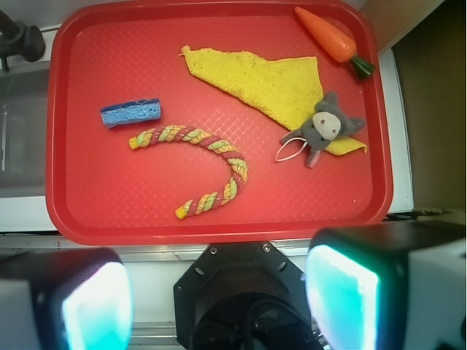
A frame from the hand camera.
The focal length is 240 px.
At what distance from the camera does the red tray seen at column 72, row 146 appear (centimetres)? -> Estimated at 28.3 centimetres.
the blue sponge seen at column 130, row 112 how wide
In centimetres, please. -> 2.3 centimetres
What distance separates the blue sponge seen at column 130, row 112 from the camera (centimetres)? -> 26.4 centimetres, roughly.
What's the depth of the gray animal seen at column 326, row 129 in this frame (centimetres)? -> The camera is 24.8 centimetres from the gray animal seen at column 326, row 129.
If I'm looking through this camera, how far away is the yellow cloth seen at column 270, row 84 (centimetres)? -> Roughly 28.4 centimetres from the viewpoint.
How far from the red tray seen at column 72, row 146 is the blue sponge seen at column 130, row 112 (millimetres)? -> Looks like 88 millimetres.
